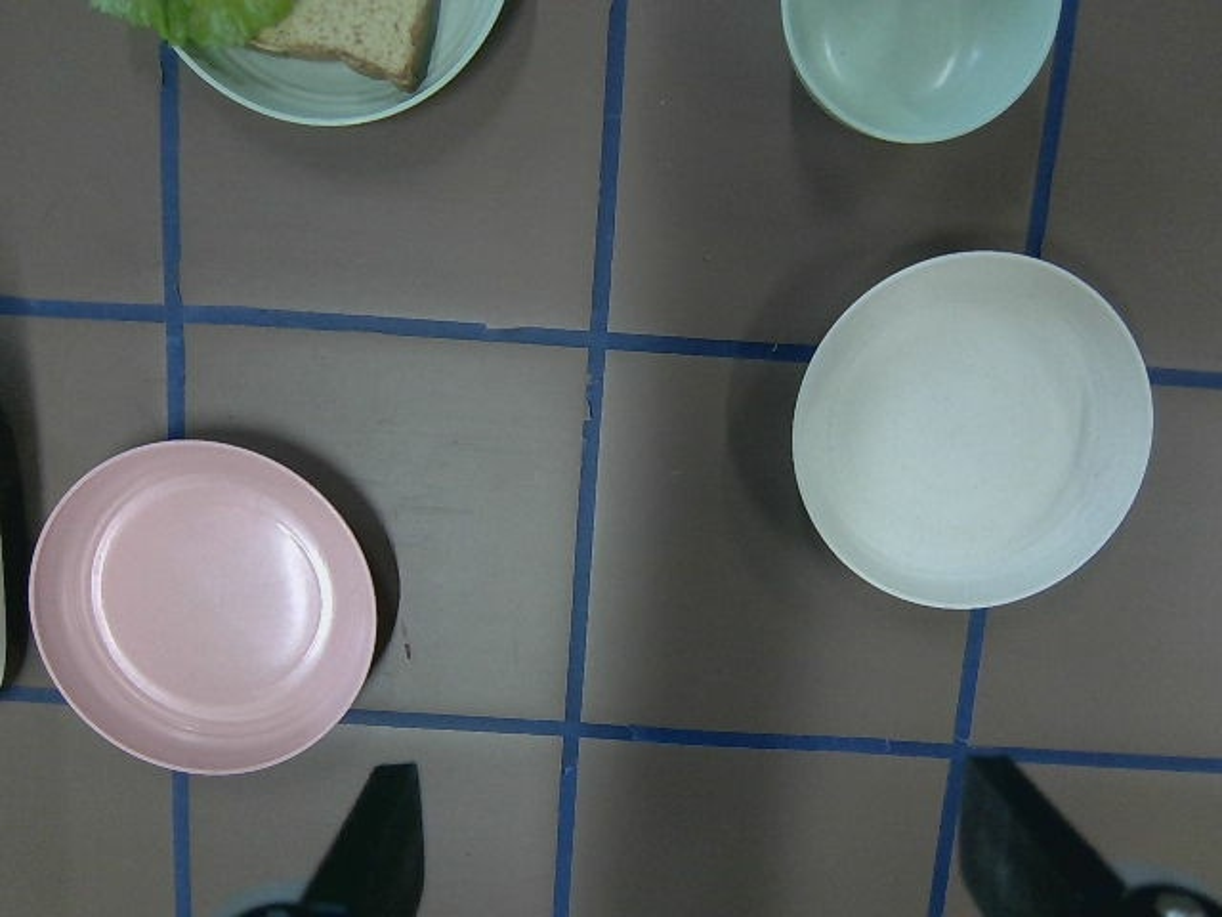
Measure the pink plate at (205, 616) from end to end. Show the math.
Real size ≈ 20.3 cm
Endpoints: (31, 607), (375, 607)
Size in the image = 375 - 31 = 344 px
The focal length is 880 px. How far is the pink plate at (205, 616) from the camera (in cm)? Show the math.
Distance from the camera = focal length * real size / size in the image = 880 * 20.3 / 344 = 51.9 cm
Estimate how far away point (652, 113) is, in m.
0.49
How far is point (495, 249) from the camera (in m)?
0.50
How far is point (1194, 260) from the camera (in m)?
0.50
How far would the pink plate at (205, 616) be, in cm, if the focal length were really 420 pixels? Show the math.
Distance from the camera = focal length * real size / size in the image = 420 * 20.3 / 344 = 24.8 cm
